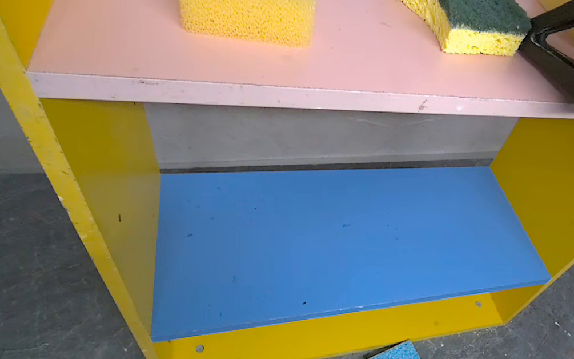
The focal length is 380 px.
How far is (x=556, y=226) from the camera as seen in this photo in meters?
0.447

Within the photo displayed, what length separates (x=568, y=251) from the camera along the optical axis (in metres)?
0.425

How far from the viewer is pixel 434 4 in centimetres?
26.7

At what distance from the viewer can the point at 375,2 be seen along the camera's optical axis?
0.947ft

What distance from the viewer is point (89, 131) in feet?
0.882

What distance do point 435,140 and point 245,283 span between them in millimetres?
563

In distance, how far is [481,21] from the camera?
0.246 meters

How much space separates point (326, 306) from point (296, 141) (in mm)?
397

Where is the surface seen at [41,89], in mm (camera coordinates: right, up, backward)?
(-103, 34, -199)

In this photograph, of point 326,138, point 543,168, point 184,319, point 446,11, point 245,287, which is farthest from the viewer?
point 326,138

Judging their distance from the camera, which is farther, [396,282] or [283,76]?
[396,282]

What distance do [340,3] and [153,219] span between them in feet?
0.953

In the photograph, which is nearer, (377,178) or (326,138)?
(377,178)

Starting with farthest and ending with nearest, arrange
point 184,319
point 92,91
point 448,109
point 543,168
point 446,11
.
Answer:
point 543,168
point 184,319
point 446,11
point 448,109
point 92,91

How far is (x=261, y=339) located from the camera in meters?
0.518

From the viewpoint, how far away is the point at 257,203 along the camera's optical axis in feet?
1.638

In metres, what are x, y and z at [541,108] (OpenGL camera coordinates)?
(0.171, 0.046, -0.236)

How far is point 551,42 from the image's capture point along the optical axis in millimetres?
281

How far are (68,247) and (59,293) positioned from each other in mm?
68

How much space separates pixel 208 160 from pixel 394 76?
56.6cm

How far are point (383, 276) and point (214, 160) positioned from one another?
424 mm

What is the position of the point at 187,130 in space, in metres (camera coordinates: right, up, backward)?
(-0.158, 0.072, -0.710)

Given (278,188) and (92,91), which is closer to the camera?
(92,91)
